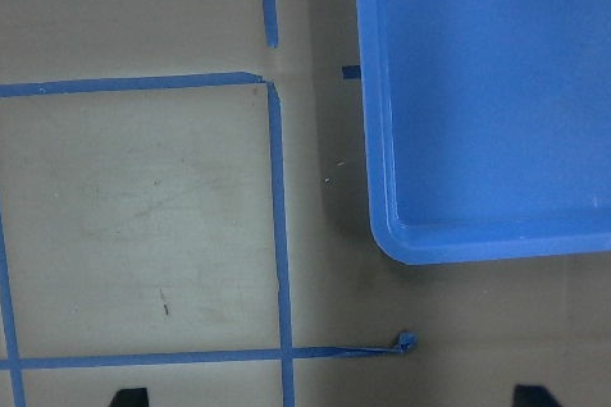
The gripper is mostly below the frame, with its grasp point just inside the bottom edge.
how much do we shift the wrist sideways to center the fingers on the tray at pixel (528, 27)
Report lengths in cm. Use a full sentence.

Lining my fingers up with the tray at pixel (528, 27) takes a sideways move of 17.5 centimeters right.

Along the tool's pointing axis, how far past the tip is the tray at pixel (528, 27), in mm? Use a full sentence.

The approach depth from the fingertips to the tray at pixel (528, 27) is about 327 millimeters.

